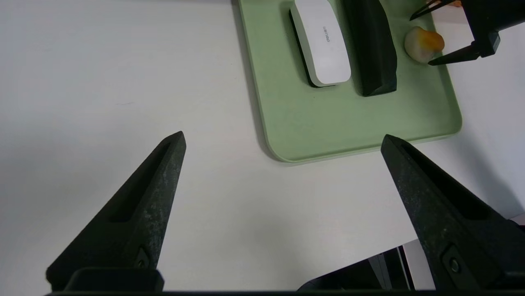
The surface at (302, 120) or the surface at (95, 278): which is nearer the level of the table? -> the surface at (302, 120)
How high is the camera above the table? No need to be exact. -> 298 mm
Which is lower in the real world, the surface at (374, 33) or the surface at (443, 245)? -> the surface at (374, 33)
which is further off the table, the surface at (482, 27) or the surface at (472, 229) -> the surface at (472, 229)
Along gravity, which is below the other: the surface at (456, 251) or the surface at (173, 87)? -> the surface at (173, 87)
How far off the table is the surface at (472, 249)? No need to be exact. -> 249 mm
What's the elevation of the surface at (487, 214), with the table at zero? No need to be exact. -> 247 mm
